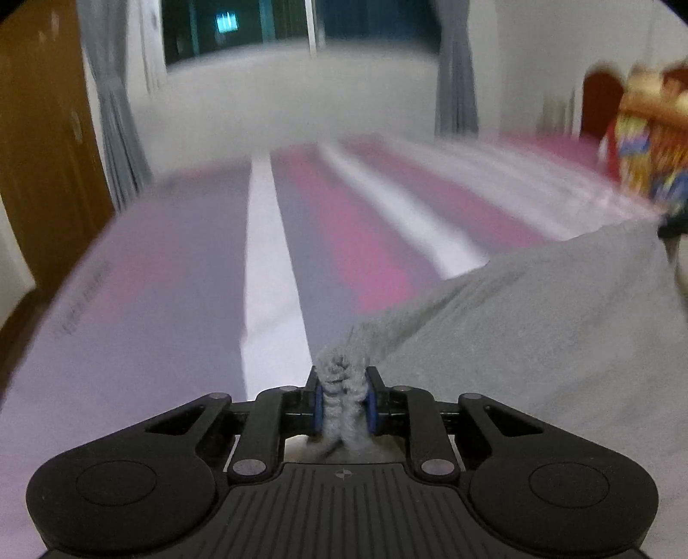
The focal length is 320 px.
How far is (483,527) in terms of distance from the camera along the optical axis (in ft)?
0.138

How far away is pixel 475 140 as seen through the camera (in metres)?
0.850

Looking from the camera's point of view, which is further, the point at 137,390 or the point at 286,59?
the point at 286,59

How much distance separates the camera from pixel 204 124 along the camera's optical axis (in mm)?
1201

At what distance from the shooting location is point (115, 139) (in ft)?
3.110

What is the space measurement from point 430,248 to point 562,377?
21.2 centimetres

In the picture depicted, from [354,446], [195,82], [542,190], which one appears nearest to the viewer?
[354,446]

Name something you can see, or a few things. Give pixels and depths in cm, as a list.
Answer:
- bed [172, 301]: 30.1 cm
- pants [538, 344]: 18.9 cm

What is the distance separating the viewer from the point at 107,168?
1000 millimetres

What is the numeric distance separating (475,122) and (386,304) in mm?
1717

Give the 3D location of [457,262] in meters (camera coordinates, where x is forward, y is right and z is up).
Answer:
(0.320, 0.111, 0.037)

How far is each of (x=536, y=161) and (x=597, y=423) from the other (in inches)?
29.79

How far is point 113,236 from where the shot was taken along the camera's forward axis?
0.474 meters

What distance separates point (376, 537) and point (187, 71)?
1.638 meters

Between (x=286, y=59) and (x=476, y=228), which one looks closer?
(x=476, y=228)

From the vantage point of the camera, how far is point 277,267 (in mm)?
338

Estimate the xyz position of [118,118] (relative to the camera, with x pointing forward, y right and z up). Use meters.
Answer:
(0.913, -0.988, 0.761)

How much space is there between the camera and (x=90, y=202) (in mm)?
1105
